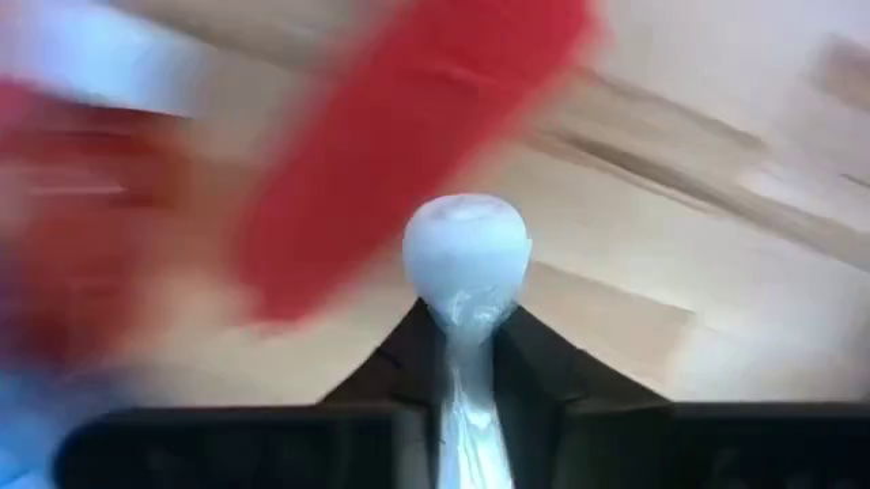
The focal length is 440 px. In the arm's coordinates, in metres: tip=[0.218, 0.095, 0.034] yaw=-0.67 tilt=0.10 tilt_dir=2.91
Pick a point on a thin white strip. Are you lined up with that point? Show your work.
Thin white strip: at (469, 356)
Where the gripper would land: (477, 237)
Offset right in the picture ~ -0.002 m
Offset up in the picture ~ 0.001 m
Picture right, in the arm's axes = (cos(yaw), sin(yaw)) = (cos(-0.67), sin(-0.67)) = (0.784, -0.621)
Picture up, in the arm's axes = (-sin(yaw), cos(yaw)) = (0.621, 0.784)
Move = offset right * picture right + offset up * picture up = -0.002 * (0.784, -0.621) + 0.001 * (0.621, 0.784) = (-0.001, 0.002) m
Target = tip + move = (0.218, 0.095) + (-0.001, 0.002) = (0.217, 0.097) m
Distance to move = sqrt((-0.001)**2 + 0.002**2) = 0.002 m
Lined up (within 0.02 m)? 0.002 < 0.02, so yes
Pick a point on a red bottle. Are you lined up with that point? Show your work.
Red bottle: at (408, 150)
Where the gripper would land: (477, 237)
Offset right in the picture ~ -0.023 m
Offset up in the picture ~ 0.033 m
Picture right, in the arm's axes = (cos(yaw), sin(yaw)) = (cos(-0.67), sin(-0.67)) = (0.784, -0.621)
Picture up, in the arm's axes = (-sin(yaw), cos(yaw)) = (0.621, 0.784)
Move = offset right * picture right + offset up * picture up = -0.023 * (0.784, -0.621) + 0.033 * (0.621, 0.784) = (0.002, 0.040) m
Target = tip + move = (0.218, 0.095) + (0.002, 0.040) = (0.220, 0.135) m
Distance to move = sqrt(0.002**2 + 0.040**2) = 0.040 m
Lined up (within 0.02 m)? 0.040 >= 0.02, so no
